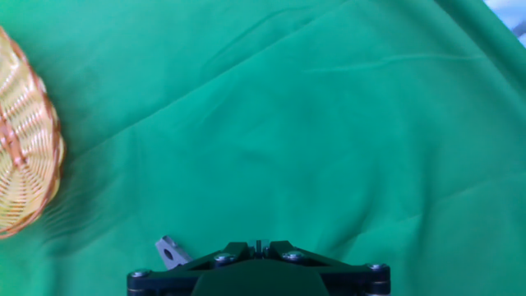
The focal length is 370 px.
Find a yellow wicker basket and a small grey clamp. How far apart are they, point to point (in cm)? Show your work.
Yellow wicker basket: pixel (31, 147), depth ≈ 34.1 cm
Small grey clamp: pixel (174, 256), depth ≈ 32.7 cm
Gap in the image plane ≈ 16.4 cm
Depth gap = 34.1 - 32.7 = 1.4 cm
Distance = √(gap in the image plane² + depth gap²) = √(16.4² + 1.4²) = 16.5 cm
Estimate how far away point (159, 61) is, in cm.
33.3
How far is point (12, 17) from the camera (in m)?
0.350
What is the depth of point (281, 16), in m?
0.318
